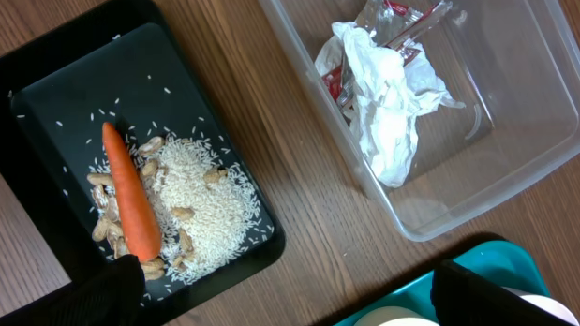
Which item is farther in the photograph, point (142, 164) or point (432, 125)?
point (432, 125)

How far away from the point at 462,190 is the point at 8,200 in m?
0.463

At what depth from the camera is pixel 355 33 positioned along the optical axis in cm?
22.4

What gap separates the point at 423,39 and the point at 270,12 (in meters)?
0.160

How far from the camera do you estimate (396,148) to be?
291mm

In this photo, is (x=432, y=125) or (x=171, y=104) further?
(x=432, y=125)

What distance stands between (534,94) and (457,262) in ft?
0.602

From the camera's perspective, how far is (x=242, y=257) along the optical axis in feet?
1.026

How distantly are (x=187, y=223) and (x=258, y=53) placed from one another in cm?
18.2

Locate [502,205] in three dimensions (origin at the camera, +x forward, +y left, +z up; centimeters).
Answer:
(33.4, -23.5, -4.7)

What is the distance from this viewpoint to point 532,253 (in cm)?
34.0

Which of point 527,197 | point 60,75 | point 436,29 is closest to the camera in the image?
point 60,75

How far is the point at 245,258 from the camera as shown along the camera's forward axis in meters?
0.312

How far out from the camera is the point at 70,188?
29.6cm

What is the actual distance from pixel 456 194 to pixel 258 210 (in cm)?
21.5

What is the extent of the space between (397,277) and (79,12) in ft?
1.366

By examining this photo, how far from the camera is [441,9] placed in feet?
0.979

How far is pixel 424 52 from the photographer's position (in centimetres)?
30.5

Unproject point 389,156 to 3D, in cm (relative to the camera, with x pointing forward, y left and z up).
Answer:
(28.7, -9.3, 0.6)

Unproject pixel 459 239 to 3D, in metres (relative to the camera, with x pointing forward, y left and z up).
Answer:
(0.333, -0.187, -0.084)

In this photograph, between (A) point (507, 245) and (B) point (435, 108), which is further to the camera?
(A) point (507, 245)

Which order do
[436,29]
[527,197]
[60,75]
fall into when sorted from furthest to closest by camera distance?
[527,197]
[436,29]
[60,75]

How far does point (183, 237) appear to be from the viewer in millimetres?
302
